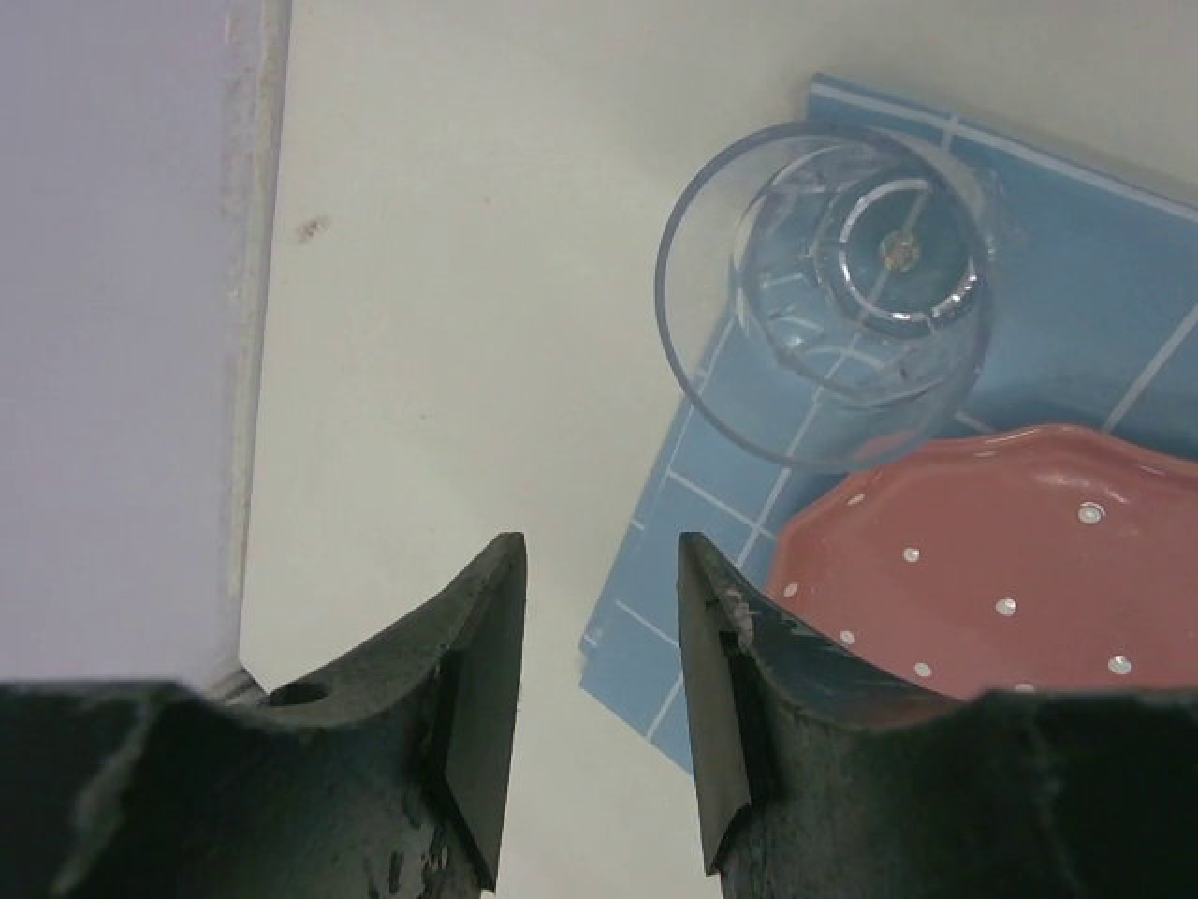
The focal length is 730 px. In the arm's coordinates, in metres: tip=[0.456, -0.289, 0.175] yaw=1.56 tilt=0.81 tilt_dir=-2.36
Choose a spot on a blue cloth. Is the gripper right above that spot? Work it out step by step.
Blue cloth: at (1095, 341)
Spot straight below the gripper: (848, 386)
Offset right in the image ≈ 0.072 m
Offset up in the image ≈ 0.025 m
Image right, in the arm's axes = (cos(yaw), sin(yaw)) = (cos(1.56), sin(1.56)) = (0.011, 1.000)
Image up, in the arm's axes = (-sin(yaw), cos(yaw)) = (-1.000, 0.011)
Move = offset right × image right + offset up × image up = 0.072 × (0.011, 1.000) + 0.025 × (-1.000, 0.011) = (-0.024, 0.072) m
New position = tip + move = (0.456, -0.289) + (-0.024, 0.072) = (0.432, -0.217) m
Distance to move = √((-0.024)² + 0.072²) = 0.076 m
Lined up (within 0.02 m)? 0.076 ≥ 0.02, so no
